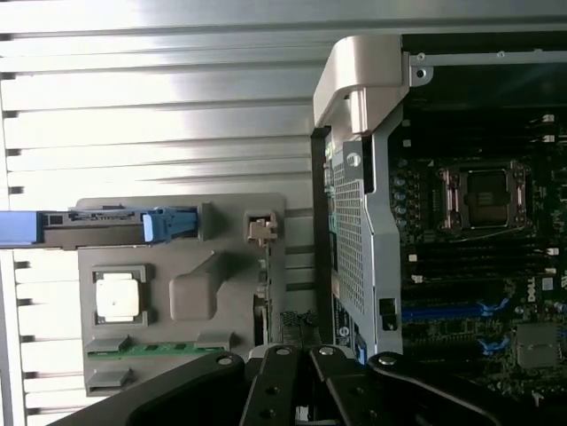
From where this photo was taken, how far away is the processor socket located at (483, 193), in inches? 14.2 in
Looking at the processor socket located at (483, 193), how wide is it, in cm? 8.6 cm
